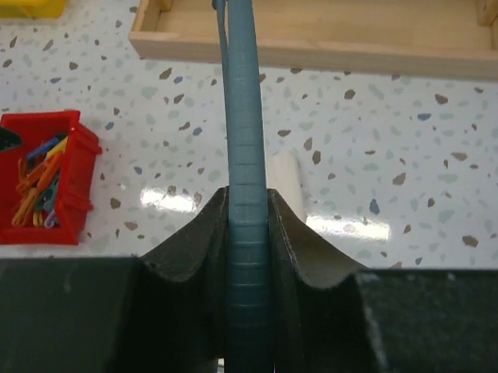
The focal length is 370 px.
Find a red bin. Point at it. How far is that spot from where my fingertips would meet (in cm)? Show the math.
Where the fingertips would meet: at (248, 196), depth: about 14.9 cm
Red bin: at (0, 197), depth: about 51.1 cm
Ahead = object depth - fingertip depth = 51.1 - 14.9 = 36.2 cm
Right of the fingertips: about -34.8 cm
Down from the fingertips: about 4.6 cm
Straight-line distance = sqrt(ahead^2 + right^2 + down^2) = sqrt(36.2^2 + (-34.8)^2 + 4.6^2) = 50.4 cm
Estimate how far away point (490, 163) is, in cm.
50.3
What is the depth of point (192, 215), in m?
0.527
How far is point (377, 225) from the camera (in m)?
0.494
